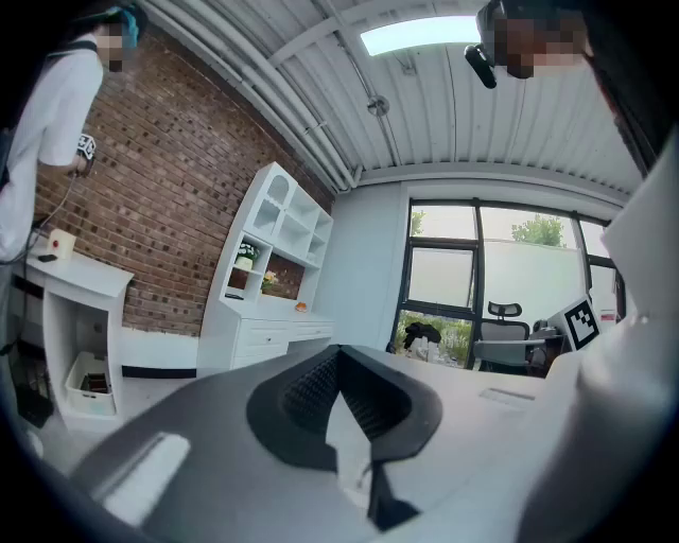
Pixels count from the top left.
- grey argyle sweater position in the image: no grey argyle sweater in view
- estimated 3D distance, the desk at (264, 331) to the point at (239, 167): 1.39 m
